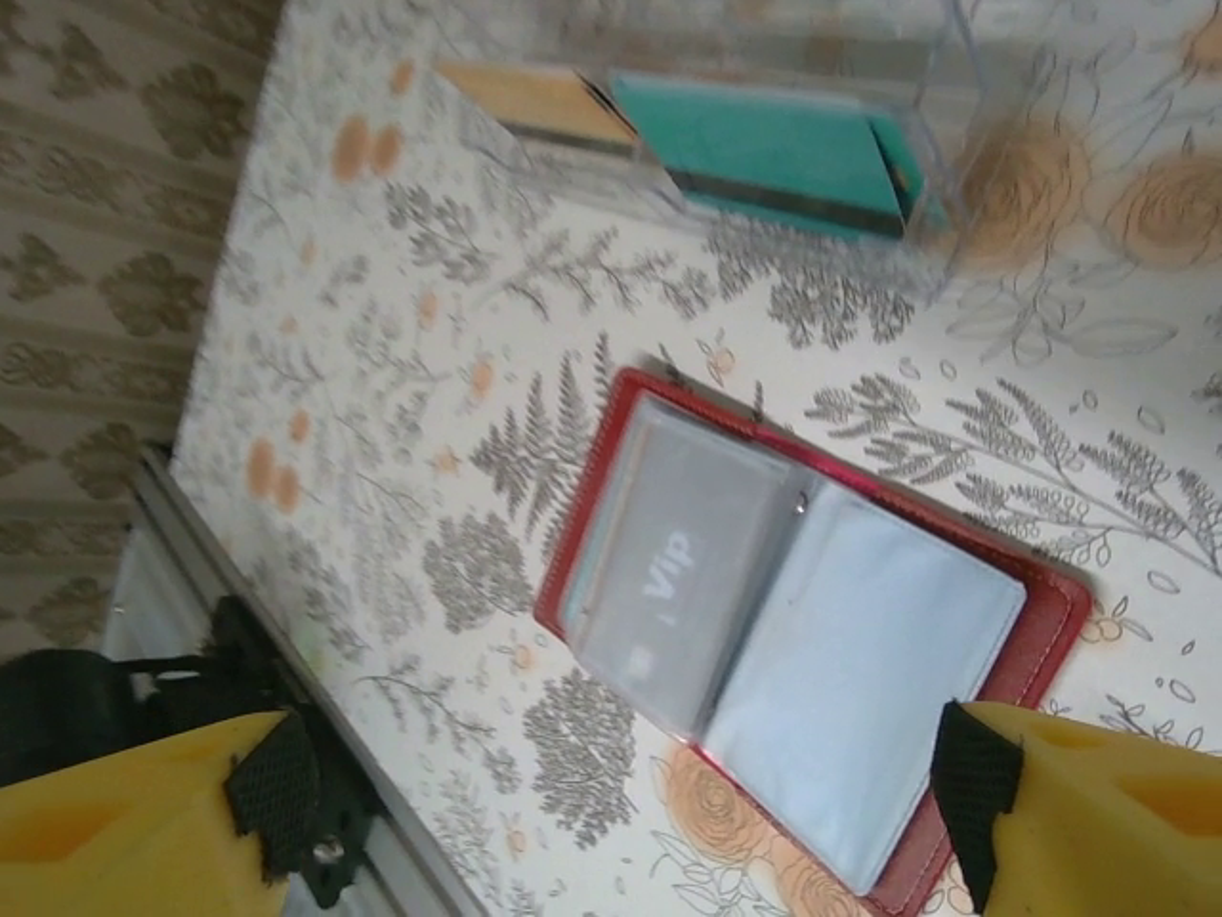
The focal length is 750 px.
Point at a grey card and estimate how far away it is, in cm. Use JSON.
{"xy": [669, 575], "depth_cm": 24.1}
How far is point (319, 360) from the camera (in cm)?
42.8
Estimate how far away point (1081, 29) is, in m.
0.18
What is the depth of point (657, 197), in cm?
27.2
